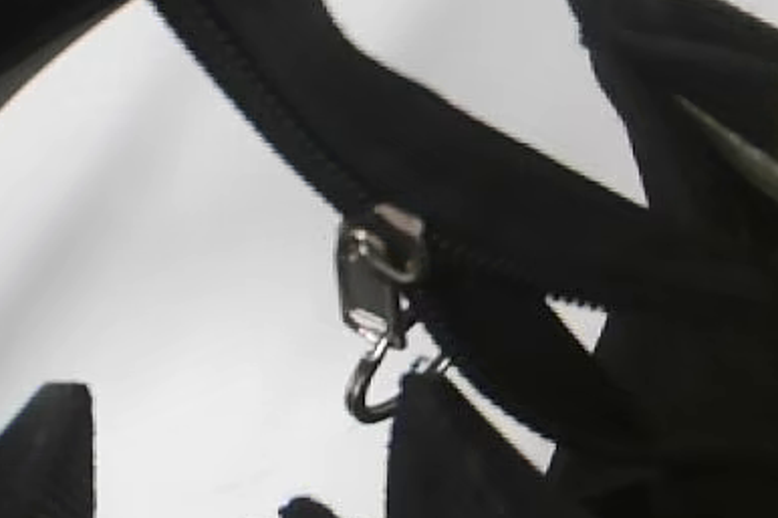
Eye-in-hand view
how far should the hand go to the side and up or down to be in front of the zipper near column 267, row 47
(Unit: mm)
3 mm to the right, 50 mm up.
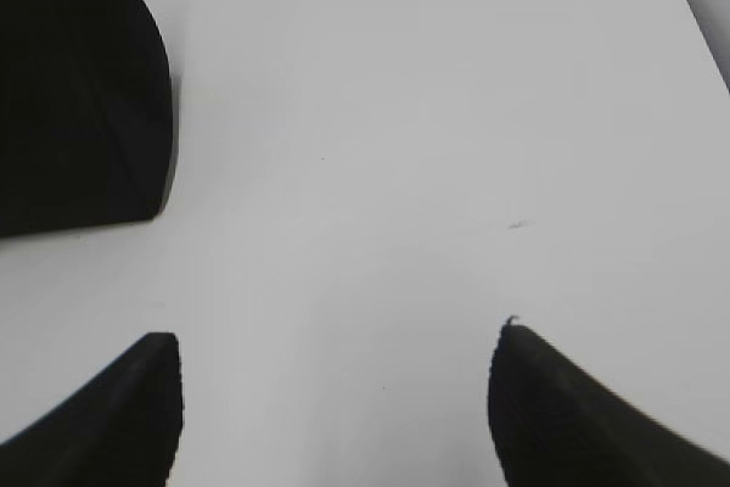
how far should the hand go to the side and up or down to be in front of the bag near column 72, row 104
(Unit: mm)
143 mm to the left, 10 mm up.
